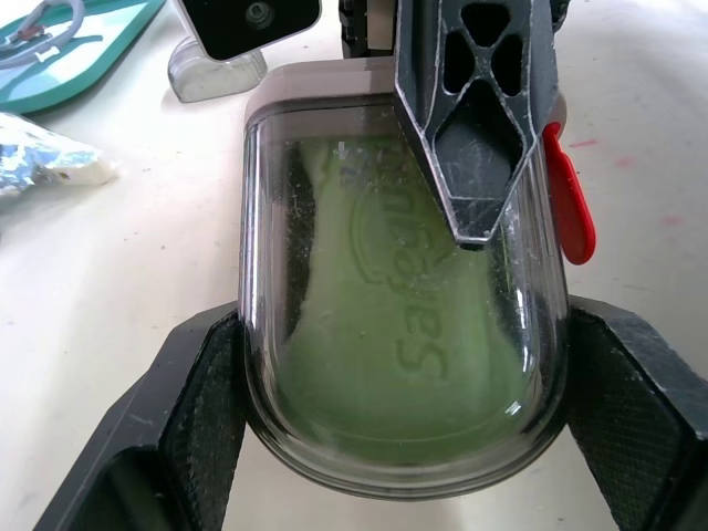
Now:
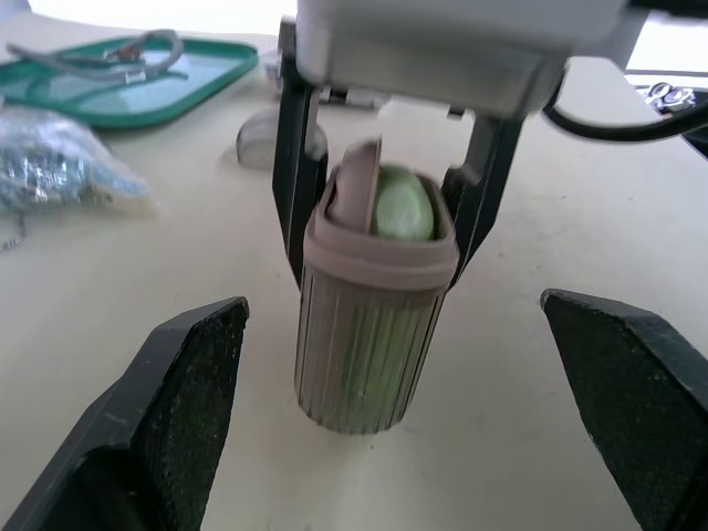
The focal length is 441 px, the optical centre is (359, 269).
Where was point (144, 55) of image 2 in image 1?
[48, 29]
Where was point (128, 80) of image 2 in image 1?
[41, 58]
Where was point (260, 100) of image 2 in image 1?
[179, 32]
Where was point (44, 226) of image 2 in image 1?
[14, 222]
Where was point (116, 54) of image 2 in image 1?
[19, 36]
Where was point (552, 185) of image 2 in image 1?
hidden
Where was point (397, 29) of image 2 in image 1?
out of view
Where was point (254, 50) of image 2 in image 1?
out of view
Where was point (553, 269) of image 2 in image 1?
hidden
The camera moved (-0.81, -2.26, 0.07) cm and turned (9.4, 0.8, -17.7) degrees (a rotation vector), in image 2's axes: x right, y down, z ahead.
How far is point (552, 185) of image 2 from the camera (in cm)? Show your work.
Same point in image 1: hidden, so can't triangulate
Estimated depth ~ 29.6 cm
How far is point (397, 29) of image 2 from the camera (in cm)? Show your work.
Same point in image 1: out of view, so can't triangulate
Estimated depth ~ 7.5 cm
